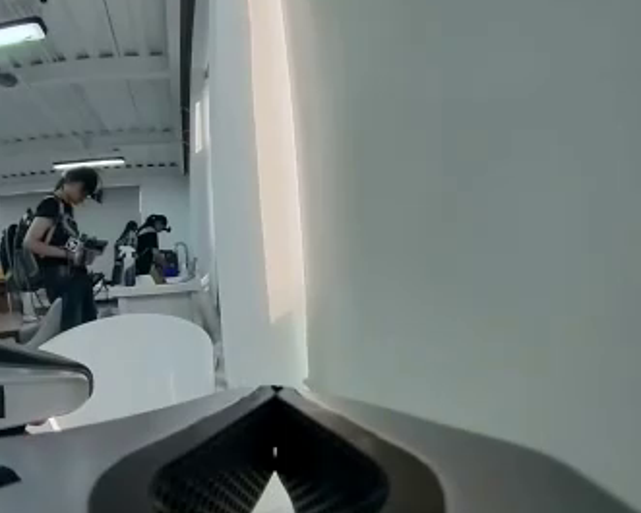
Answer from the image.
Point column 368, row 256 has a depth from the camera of 41.8 cm.
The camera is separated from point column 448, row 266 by 29.2 cm.
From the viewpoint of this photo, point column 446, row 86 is 25.8 cm away.
